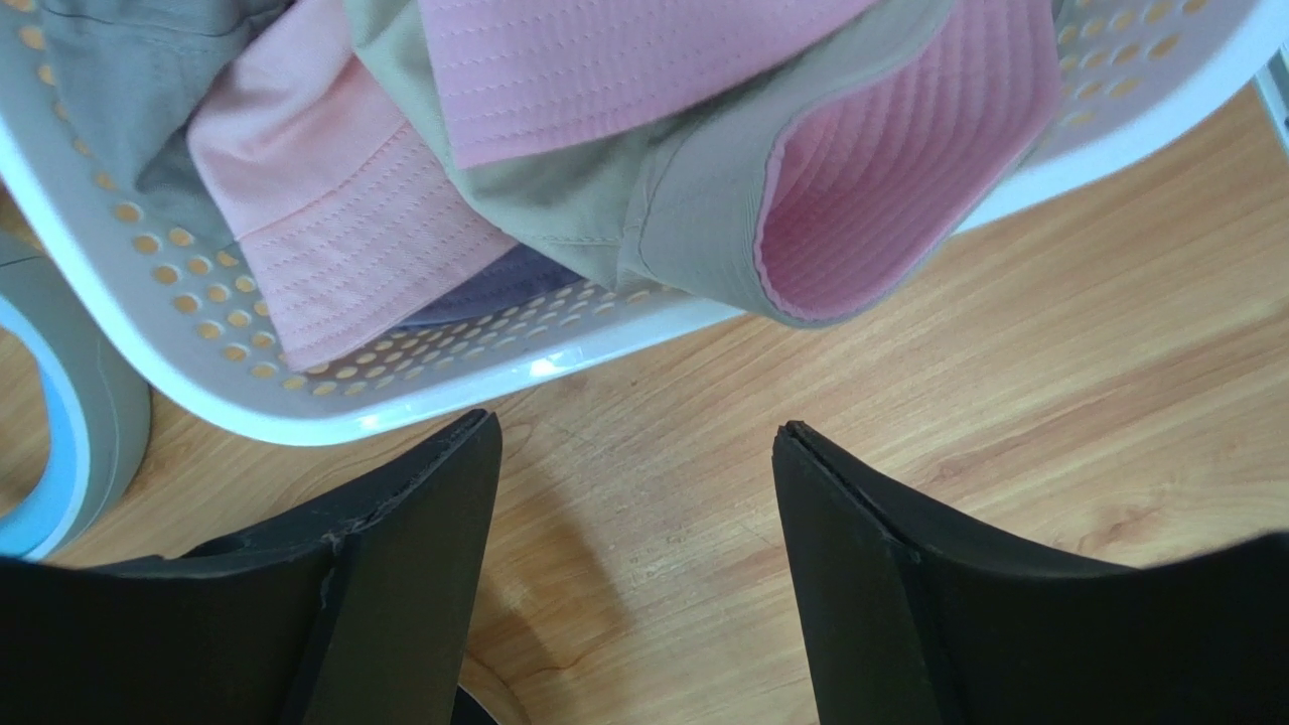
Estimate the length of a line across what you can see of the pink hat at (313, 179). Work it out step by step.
Physical size ≈ 9.4 cm
Edge pixels: (231, 64), (409, 314)
Size in pixels = sqrt((409 - 231)^2 + (314 - 64)^2) = 307 px
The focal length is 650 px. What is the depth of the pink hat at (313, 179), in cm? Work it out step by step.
Distance = focal length * physical size / size in pixels = 650 * 9.4 / 307 = 19.9 cm
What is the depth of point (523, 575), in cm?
31.5
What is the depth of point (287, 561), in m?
0.069
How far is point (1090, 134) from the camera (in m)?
0.156
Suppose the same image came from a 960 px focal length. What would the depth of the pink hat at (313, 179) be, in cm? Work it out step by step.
Distance = focal length * physical size / size in pixels = 960 * 9.4 / 307 = 29.4 cm
